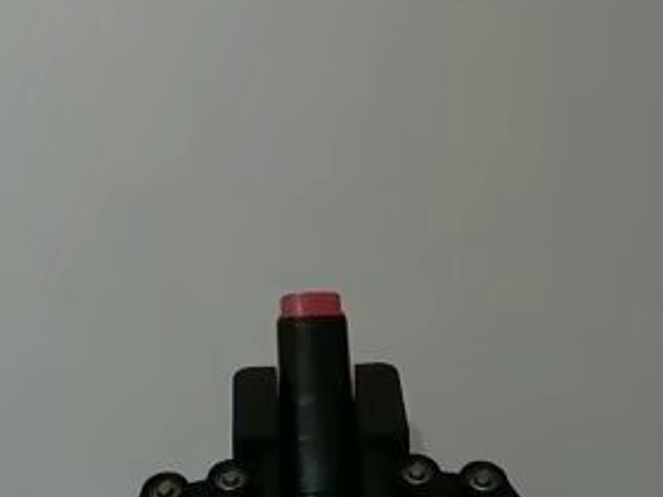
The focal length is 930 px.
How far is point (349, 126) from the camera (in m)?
0.307
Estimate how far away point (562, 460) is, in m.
0.253
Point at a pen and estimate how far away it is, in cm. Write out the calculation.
Pixel: (313, 427)
Endpoints: (282, 441), (355, 437)
Span in the image = √((355 - 282)² + (441 - 437)²) = 73 px
Physical span ≈ 1.2 cm
Depth = focal length × physical span / span in the image = 930 × 1.2 / 73 = 15.3 cm
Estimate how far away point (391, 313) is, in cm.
27.6
